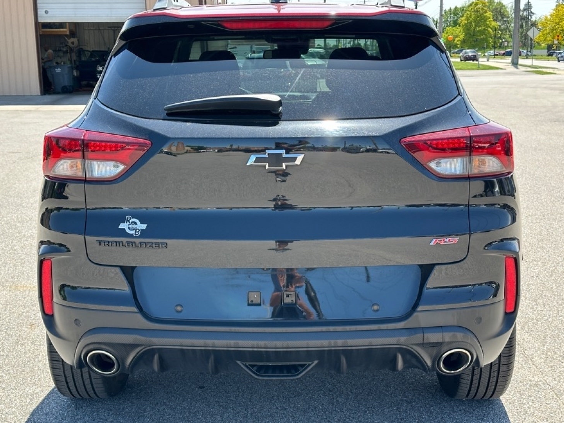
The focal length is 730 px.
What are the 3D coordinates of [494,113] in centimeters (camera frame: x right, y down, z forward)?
(524, -242, 1800)

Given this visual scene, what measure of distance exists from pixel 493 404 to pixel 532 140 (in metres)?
10.4

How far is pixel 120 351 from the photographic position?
281cm

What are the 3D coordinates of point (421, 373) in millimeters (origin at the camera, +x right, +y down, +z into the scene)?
(716, 833, 3742)

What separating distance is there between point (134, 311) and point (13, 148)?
11.0 m

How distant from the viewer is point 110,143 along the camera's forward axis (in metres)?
2.73

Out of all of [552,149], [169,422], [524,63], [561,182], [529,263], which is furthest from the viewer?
[524,63]

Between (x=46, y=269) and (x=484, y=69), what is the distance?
52.6 metres

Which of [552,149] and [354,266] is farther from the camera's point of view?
[552,149]

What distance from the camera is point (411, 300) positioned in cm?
274

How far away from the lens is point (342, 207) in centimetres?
269

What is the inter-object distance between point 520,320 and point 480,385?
55.8 inches

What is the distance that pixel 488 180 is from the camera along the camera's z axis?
277 cm

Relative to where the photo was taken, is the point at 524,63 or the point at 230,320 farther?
the point at 524,63

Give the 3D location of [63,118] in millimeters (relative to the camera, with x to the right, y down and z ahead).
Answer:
(-5590, -2380, 18526)

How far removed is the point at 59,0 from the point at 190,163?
86.6 ft

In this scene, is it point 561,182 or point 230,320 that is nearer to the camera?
point 230,320

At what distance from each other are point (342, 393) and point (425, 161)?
136 cm

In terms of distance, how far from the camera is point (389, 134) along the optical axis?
2.71 metres

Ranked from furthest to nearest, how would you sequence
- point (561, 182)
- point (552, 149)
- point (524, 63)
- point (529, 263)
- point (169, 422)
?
1. point (524, 63)
2. point (552, 149)
3. point (561, 182)
4. point (529, 263)
5. point (169, 422)

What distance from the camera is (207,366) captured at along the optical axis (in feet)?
9.20

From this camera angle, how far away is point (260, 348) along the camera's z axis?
8.94ft

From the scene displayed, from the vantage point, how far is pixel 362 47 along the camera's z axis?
9.95 ft
